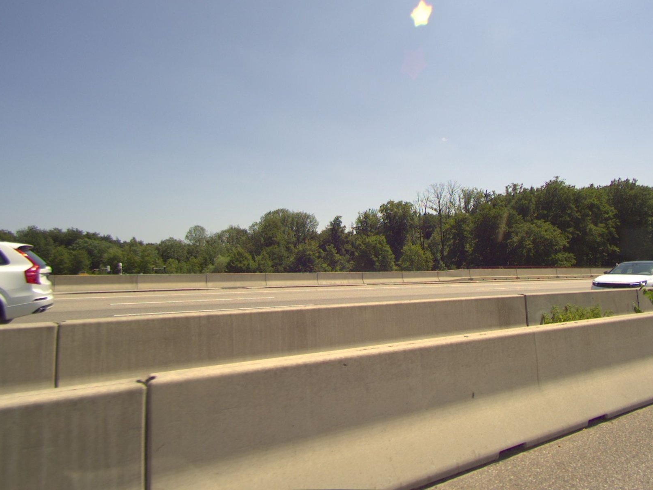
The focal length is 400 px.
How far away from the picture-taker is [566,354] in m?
3.53

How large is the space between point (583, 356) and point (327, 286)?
1903 centimetres

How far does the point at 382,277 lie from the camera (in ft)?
93.8

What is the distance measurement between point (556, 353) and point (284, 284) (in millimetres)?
20951

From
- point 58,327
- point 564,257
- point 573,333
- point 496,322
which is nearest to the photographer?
point 573,333

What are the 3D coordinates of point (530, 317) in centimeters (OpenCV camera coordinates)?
(323, 110, 623)

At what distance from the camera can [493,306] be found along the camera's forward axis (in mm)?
5826

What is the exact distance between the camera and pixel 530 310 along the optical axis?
6.25m

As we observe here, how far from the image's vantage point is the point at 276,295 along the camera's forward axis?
53.3ft

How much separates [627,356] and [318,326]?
3.26 m

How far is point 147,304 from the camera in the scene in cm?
874

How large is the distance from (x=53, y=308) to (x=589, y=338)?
8755 millimetres

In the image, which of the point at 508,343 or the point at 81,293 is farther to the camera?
the point at 81,293

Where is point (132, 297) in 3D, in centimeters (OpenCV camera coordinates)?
(-404, 104, 855)

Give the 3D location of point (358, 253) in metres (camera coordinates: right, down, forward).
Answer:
(6.28, 1.64, 78.88)

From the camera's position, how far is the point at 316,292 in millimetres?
17288

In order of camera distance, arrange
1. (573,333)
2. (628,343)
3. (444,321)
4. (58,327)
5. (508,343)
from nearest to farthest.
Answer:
(508,343) < (573,333) < (628,343) < (444,321) < (58,327)

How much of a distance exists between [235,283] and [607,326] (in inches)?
836

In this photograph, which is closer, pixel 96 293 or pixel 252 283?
pixel 96 293

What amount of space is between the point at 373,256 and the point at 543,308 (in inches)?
2836

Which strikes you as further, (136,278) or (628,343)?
(136,278)

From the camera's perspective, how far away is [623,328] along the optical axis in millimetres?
4118

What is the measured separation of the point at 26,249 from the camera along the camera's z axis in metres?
7.92
